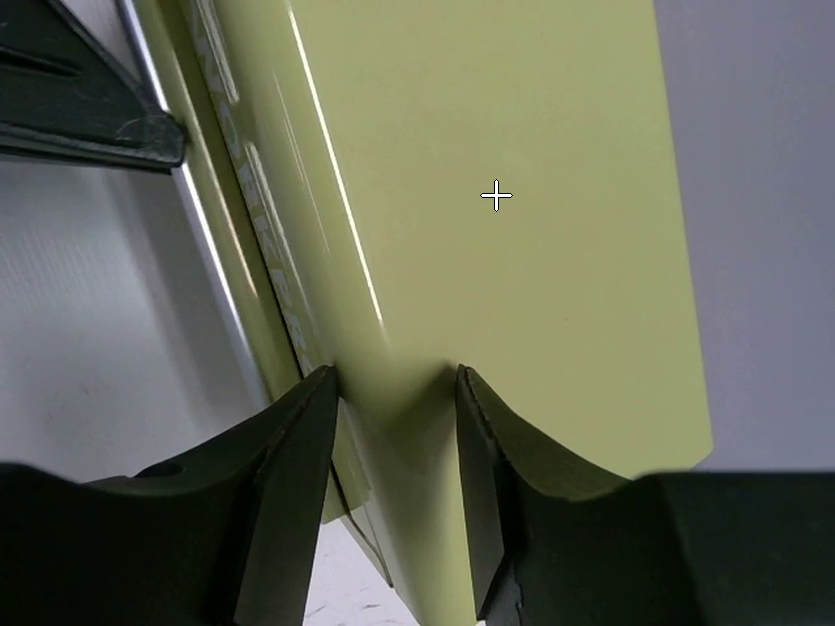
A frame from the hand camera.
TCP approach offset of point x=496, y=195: 3.9cm.
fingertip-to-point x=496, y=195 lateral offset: Right: 2.9cm.
